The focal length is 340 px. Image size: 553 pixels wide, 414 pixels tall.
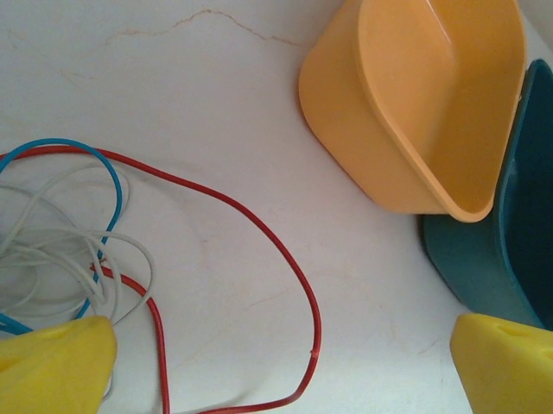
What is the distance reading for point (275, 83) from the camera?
0.695ft

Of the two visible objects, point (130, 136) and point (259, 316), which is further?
point (259, 316)

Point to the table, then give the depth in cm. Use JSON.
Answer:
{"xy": [216, 103], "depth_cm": 18.6}

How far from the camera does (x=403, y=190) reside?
21.2cm

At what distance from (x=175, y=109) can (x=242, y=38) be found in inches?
2.60

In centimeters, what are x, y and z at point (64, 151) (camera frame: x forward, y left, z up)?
(14.0, 8.9, 2.3)

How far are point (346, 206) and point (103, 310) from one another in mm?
161

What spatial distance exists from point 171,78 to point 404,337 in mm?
245

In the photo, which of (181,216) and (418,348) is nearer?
(181,216)

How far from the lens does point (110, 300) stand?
14.6 cm

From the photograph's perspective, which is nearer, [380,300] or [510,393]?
[510,393]

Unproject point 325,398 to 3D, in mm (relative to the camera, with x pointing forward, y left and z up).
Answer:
(211, -30, -120)

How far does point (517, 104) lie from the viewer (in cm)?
27.5

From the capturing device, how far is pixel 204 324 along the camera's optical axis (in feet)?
0.556

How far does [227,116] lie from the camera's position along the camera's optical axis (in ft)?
0.620

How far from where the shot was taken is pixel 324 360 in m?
0.213

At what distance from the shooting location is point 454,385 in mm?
299

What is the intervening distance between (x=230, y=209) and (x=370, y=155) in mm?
88
